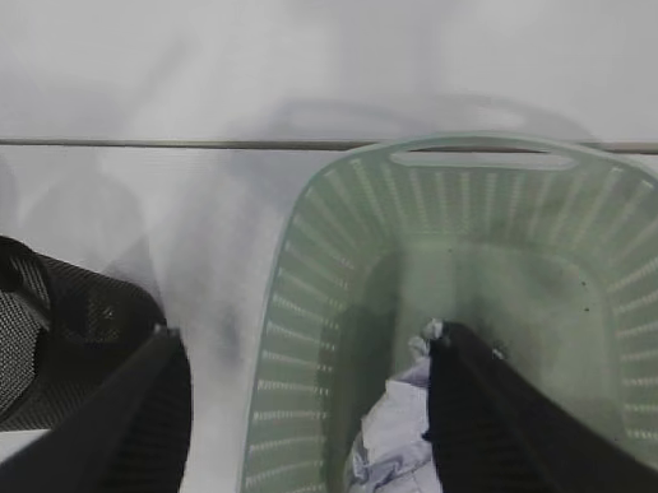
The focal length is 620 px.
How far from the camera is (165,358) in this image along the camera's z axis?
0.101 meters

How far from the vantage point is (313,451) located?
0.999 ft

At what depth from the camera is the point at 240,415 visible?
33.4 cm

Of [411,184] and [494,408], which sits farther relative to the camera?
[411,184]

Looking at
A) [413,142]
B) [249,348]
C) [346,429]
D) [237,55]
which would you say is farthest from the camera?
[237,55]

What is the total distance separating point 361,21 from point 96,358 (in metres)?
0.241

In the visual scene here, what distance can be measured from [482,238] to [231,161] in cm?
15.3

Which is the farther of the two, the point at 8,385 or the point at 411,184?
the point at 8,385

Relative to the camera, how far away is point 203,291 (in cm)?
35.5

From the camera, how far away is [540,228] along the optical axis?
302mm

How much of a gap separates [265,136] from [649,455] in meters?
0.248

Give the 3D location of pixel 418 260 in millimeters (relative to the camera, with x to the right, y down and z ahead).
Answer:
(47, 7, 329)

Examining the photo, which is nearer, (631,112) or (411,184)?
(411,184)

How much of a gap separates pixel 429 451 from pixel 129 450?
0.204m

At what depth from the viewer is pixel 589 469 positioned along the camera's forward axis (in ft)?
0.244

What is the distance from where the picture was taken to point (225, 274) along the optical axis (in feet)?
1.162

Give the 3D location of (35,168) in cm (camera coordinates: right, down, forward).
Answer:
(-19.1, -5.1, 40.2)

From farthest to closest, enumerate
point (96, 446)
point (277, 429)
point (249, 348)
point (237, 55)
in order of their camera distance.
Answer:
point (237, 55), point (249, 348), point (277, 429), point (96, 446)

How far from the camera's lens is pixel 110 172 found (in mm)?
388

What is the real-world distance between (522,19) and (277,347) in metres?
0.230

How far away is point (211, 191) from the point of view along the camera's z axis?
0.369 m

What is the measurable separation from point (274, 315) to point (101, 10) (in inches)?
11.17

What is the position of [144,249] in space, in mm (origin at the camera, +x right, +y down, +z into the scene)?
(-109, 1, 370)
